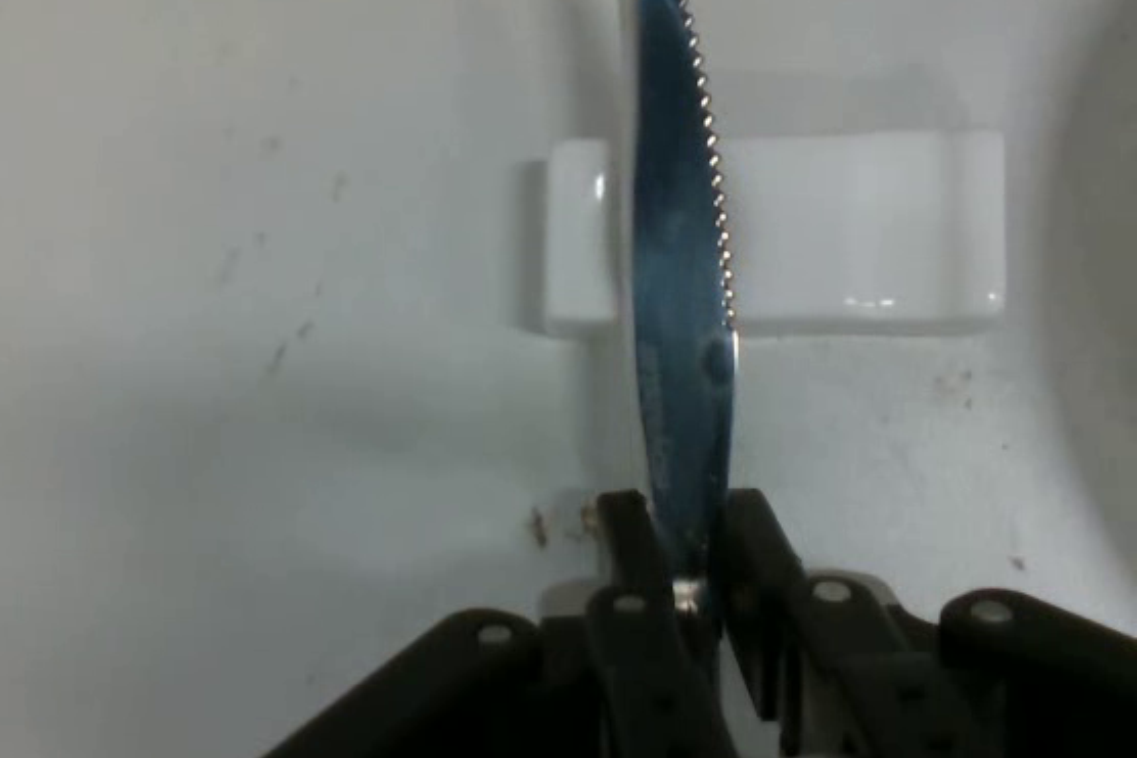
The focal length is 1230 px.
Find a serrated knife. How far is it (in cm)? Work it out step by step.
Location: (675, 342)
Edges: (630, 255), (726, 250)
Apparent size = √((726 - 630)² + (255 - 250)²) = 96 px
Real size ≈ 1.4 cm
Distance = focal length · real size / apparent size = 1230 · 1.4 / 96 = 17.9 cm
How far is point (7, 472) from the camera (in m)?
0.231
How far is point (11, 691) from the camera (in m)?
0.229
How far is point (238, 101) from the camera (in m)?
0.228
